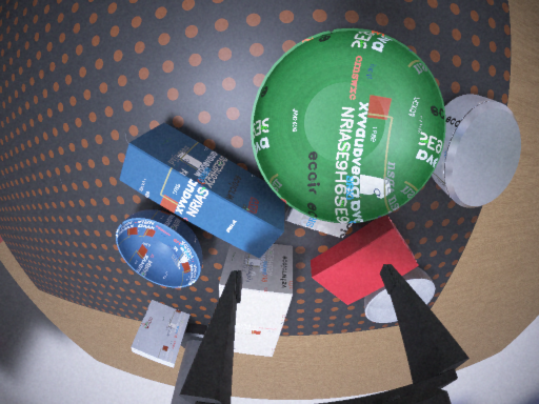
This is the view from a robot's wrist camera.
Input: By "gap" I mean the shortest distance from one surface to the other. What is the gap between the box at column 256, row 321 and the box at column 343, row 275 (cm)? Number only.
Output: 2.0
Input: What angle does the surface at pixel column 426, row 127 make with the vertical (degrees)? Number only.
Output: 38
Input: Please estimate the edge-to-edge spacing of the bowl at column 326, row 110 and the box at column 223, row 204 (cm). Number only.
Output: 0.9
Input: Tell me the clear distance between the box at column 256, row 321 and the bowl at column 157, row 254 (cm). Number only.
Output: 2.0
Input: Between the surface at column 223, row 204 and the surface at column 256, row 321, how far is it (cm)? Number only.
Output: 11.6
